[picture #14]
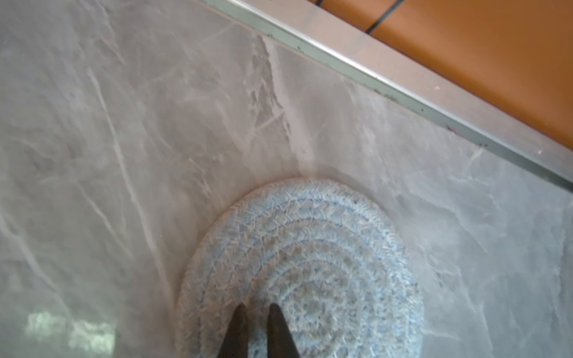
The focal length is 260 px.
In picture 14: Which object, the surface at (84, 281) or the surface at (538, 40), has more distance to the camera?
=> The surface at (538, 40).
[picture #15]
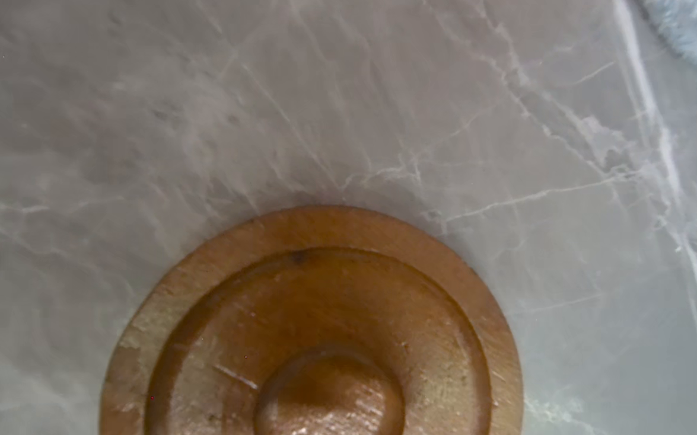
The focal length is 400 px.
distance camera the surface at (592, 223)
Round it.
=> About 0.12 meters.
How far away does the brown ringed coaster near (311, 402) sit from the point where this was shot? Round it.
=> About 0.10 meters.
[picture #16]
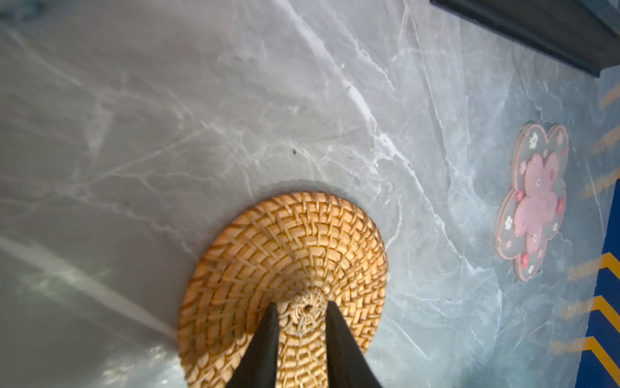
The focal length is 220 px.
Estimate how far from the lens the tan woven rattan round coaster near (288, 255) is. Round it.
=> About 0.10 meters.
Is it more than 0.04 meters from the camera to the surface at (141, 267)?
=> Yep.
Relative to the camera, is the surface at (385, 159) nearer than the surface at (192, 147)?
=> Nope.
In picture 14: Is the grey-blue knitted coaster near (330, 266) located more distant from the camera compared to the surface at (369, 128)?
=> Nope.
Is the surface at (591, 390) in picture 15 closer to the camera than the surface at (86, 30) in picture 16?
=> Nope.
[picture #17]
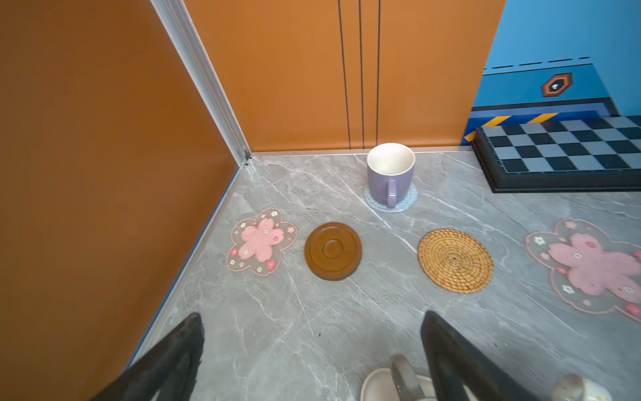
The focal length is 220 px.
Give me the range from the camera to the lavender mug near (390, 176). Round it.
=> About 0.40 meters.
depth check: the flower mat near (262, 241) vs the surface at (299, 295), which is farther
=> The flower mat near (262, 241).
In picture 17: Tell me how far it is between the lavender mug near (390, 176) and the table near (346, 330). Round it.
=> About 0.25 meters.
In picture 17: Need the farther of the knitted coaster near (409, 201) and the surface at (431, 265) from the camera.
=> The knitted coaster near (409, 201).
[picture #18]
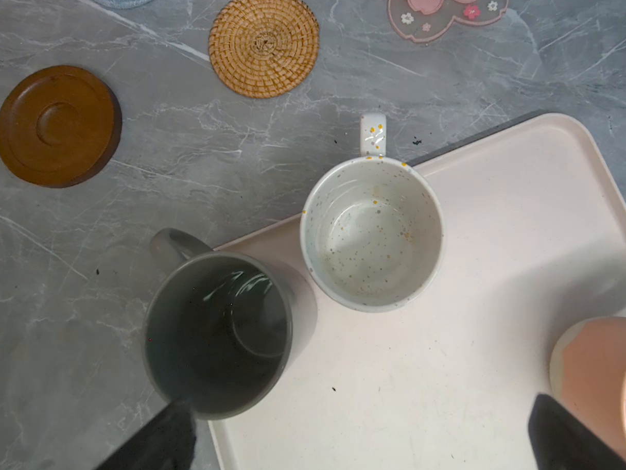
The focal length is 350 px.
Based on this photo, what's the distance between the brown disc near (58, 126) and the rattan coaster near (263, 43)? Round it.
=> About 0.20 meters.
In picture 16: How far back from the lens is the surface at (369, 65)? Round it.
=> About 0.11 meters.
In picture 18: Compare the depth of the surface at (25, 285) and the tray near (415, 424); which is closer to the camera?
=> The tray near (415, 424).
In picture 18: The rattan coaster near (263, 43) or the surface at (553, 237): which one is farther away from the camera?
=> The rattan coaster near (263, 43).
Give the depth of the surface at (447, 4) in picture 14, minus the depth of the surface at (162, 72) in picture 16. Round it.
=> 0.06 meters.
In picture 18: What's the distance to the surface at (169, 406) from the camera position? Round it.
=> About 0.10 meters.
